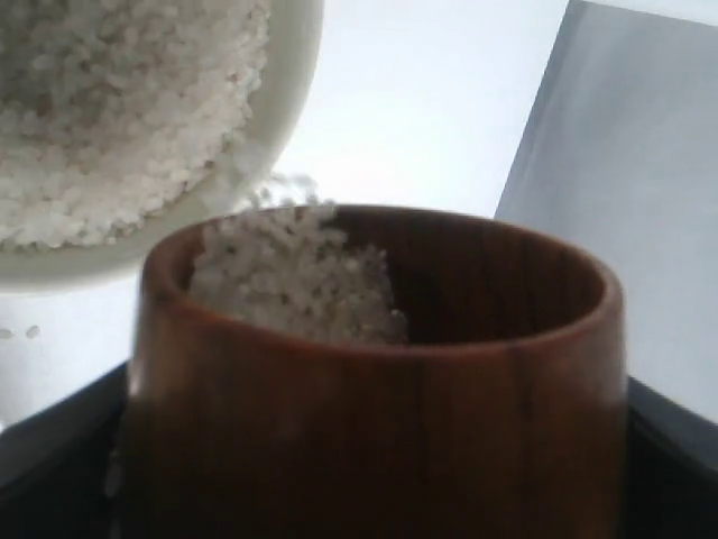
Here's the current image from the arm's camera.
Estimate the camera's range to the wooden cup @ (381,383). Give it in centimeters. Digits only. 6.1
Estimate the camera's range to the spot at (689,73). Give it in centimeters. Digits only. 36.8
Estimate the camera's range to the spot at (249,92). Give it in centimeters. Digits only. 15.4
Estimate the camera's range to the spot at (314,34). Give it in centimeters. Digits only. 15.8
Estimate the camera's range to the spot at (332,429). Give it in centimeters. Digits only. 6.1
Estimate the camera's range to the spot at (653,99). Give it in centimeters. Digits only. 38.6
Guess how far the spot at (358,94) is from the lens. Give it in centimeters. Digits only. 25.4
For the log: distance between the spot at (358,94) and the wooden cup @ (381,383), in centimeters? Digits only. 21.1
